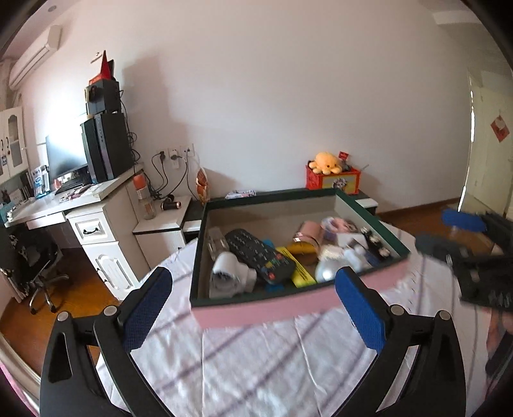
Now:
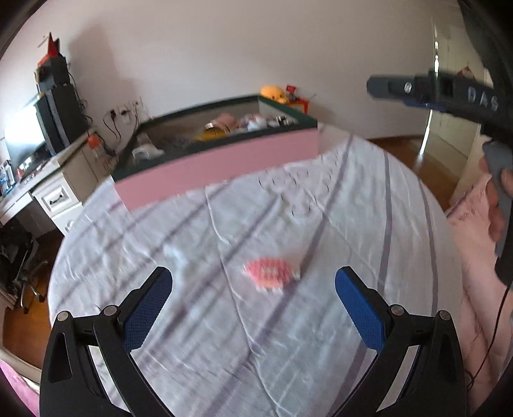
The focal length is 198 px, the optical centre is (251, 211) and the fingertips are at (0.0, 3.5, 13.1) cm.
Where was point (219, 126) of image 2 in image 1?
[306, 239]
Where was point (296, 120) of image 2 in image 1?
[388, 245]
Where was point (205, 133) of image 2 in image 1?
[291, 245]
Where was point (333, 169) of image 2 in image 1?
[412, 300]
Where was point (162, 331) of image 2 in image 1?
out of view
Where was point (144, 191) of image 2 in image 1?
[227, 320]
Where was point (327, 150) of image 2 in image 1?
[406, 274]
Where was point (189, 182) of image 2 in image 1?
[281, 316]
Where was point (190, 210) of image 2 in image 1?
[283, 351]
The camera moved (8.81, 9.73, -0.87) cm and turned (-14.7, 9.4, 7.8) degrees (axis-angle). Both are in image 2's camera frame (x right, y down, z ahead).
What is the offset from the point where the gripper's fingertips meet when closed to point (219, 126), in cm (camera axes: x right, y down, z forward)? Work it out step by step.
Same point in image 1: (306, 239)
Lens distortion: too large to triangulate
Estimated depth ~ 28.2 cm
Right of the camera ~ -5.0 cm
Down from the camera ~ -13.1 cm
Offset = (right, down, depth) - fingertips = (-5.0, -13.1, 28.2) - (0.0, 3.5, 13.1) = (-5.0, -16.6, 15.1) cm
Between the fingers? no
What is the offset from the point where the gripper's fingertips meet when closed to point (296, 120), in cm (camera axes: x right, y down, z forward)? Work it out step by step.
Same point in image 1: (388, 245)
Lens distortion: too large to triangulate
Estimated depth ~ 28.7 cm
Right of the camera ~ 7.1 cm
Down from the camera ~ -14.6 cm
Offset = (right, down, depth) - fingertips = (7.1, -14.6, 28.7) - (0.0, 3.5, 13.1) = (7.1, -18.1, 15.6) cm
Between the fingers? no
